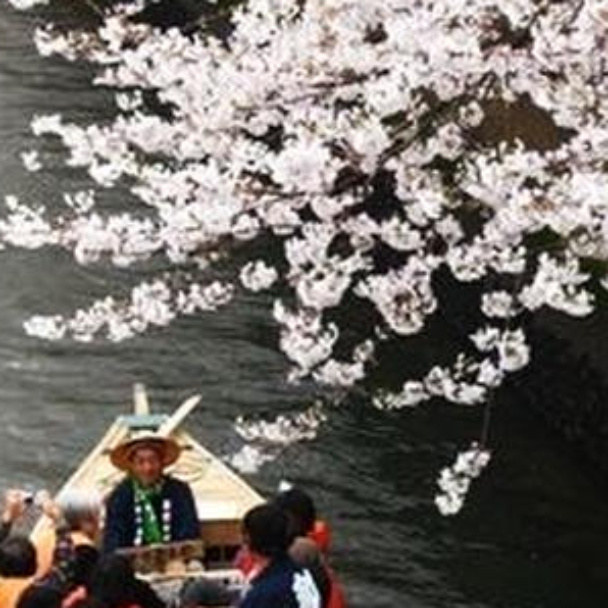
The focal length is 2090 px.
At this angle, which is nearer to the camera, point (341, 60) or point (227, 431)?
point (341, 60)

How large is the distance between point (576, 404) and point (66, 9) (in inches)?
747

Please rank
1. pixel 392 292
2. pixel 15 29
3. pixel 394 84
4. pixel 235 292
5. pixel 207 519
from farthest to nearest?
pixel 15 29 → pixel 235 292 → pixel 207 519 → pixel 392 292 → pixel 394 84

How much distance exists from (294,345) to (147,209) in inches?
403

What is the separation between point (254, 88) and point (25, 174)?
13.1 meters

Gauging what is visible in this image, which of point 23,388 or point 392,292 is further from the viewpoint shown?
point 23,388

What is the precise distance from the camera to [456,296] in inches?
696

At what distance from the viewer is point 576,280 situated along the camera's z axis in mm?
9137

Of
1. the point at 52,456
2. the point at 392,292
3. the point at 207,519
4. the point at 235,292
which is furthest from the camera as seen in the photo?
the point at 235,292

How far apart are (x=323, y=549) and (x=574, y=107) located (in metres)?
3.41

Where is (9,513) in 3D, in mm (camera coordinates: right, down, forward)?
(-1645, 1169, 11771)

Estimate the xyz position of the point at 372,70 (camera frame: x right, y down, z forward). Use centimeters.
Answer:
(30, -101, 905)

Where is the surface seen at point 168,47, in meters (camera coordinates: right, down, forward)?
(-0.70, -1.33, 10.89)

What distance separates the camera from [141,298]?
1147 centimetres

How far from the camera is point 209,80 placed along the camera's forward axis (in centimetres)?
985

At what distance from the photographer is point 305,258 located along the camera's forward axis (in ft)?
32.4

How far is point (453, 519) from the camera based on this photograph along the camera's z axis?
538 inches

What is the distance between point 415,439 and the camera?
15120 mm

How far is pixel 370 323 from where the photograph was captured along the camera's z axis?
17.9 metres

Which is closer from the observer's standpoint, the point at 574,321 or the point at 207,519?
the point at 207,519

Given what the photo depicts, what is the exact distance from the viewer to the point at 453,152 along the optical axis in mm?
10110

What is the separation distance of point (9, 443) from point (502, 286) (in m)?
4.29

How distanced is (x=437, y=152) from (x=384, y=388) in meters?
6.40
